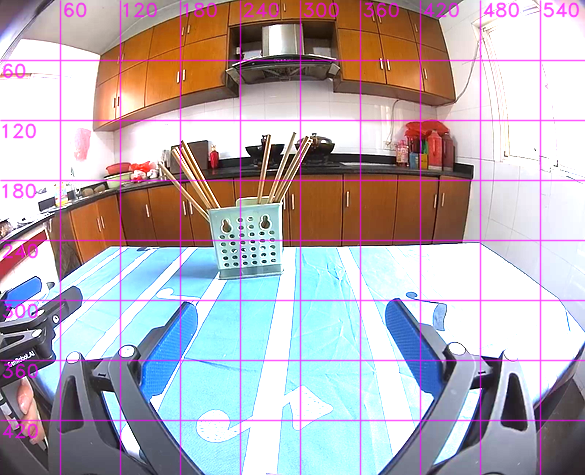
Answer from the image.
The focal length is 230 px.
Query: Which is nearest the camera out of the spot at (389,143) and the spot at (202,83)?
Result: spot at (202,83)
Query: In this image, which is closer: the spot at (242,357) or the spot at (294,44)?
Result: spot at (242,357)
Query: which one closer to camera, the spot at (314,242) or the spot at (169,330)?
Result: spot at (169,330)
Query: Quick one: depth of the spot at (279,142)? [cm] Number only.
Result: 194
